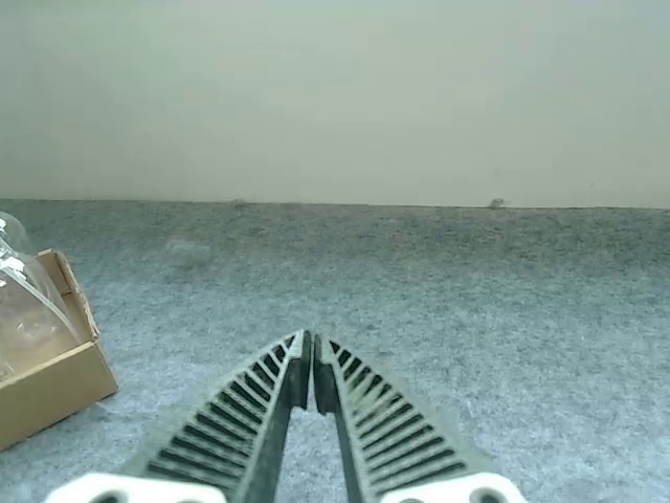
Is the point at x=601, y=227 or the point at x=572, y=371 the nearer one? point at x=572, y=371
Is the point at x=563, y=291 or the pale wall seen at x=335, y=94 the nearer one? point at x=563, y=291
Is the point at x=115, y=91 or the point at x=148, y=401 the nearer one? point at x=148, y=401
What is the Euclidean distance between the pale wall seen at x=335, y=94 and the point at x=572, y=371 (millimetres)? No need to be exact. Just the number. 301
